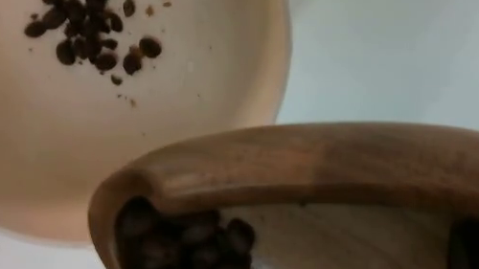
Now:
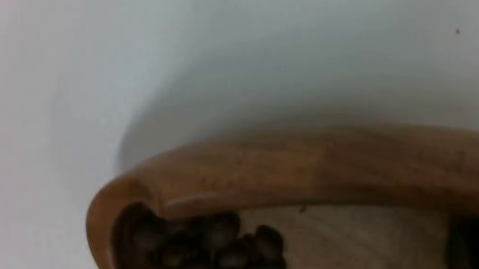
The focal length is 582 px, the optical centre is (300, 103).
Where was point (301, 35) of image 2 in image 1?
[466, 103]
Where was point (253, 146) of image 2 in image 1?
moved
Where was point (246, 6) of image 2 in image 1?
[449, 84]
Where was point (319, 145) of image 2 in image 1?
moved
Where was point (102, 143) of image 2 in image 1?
[366, 120]
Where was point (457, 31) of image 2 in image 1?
out of view
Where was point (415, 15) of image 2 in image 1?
out of view
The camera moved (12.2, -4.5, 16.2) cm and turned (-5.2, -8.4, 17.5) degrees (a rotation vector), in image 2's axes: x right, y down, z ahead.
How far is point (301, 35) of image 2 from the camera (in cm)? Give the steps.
Same point in image 1: (466, 103)
Lens distortion: small
Corrected for the turn = (466, 103) rotated by (5.2, 8.4, -17.5) degrees = (547, -17)
Disparity in x = 547 - 301 = 246 px
Pixels from centre = 547 - 300 = 247 px
Depth = (focal length × move right - pixels from centre × move ahead) / disparity = (582 × 12.2 - 247 × 16.2) / 246 = (7100.4 - 4001.4) / 246 = 3099 / 246 = 12.6 cm
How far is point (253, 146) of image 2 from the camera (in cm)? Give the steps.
Same point in image 1: it moved, so can't triangulate
Depth by eye ≈ 11.3 cm
